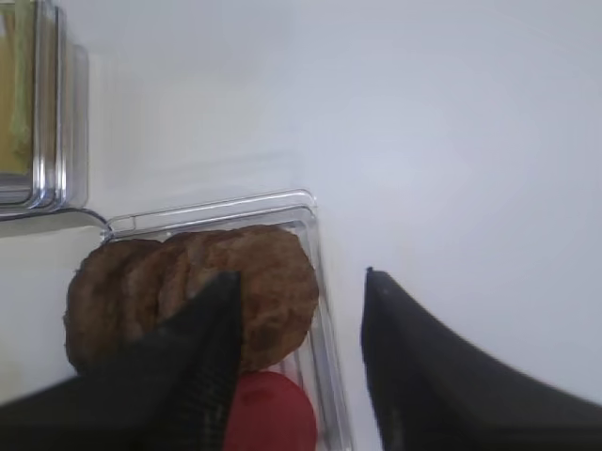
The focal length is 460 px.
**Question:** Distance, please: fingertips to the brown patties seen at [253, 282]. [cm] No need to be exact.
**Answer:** about 16cm

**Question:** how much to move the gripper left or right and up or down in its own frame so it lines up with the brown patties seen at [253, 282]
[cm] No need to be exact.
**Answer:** 3cm to the left / 7cm down

